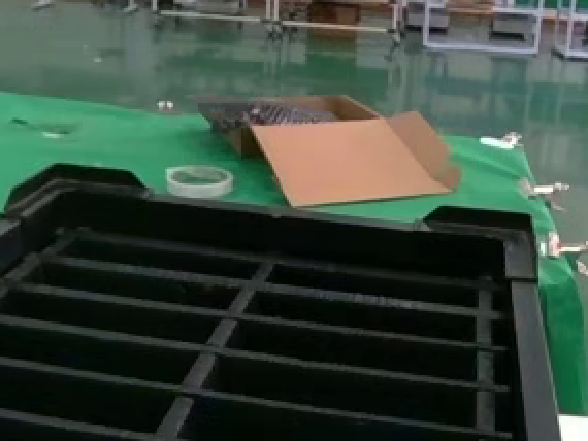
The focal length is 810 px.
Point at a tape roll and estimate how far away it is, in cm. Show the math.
Pixel: (199, 182)
Opposite edges: (166, 182), (232, 182)
Size in pixels = 232 − 166 = 66 px
True size ≈ 8.7 cm
Distance = focal length × true size / size in pixels = 810 × 8.7 / 66 = 106.8 cm
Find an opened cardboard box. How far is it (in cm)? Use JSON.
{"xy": [343, 157], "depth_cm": 109.4}
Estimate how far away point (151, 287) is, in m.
0.497
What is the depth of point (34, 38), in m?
5.735
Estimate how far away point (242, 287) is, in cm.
48.7
